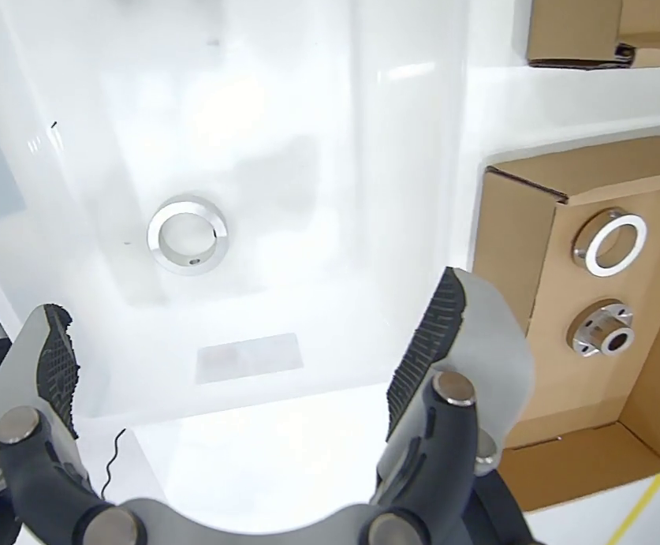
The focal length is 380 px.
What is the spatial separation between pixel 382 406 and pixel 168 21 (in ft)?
1.09

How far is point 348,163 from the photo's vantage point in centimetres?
24.1

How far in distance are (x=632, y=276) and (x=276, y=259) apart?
30.4 cm

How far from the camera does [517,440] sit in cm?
42.7

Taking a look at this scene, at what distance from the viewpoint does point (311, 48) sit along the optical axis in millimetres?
204

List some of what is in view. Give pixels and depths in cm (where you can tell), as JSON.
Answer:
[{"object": "flanged hub", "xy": [602, 330], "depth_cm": 35.0}, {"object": "silver ring", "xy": [188, 233]}]

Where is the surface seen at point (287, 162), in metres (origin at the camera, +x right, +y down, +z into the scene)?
(-0.028, -0.068, 0.231)

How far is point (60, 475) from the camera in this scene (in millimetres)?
60

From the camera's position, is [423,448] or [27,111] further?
[27,111]

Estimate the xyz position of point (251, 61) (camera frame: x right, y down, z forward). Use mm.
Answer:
(-43, -114, 199)

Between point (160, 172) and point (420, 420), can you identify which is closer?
point (420, 420)

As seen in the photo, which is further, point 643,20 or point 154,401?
point 154,401

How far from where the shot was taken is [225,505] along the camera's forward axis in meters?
0.38

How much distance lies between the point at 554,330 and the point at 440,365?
0.32 metres

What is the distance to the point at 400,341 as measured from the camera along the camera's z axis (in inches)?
12.66

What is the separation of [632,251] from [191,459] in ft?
1.34

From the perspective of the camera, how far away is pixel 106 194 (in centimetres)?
21.0

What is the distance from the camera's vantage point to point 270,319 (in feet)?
0.93
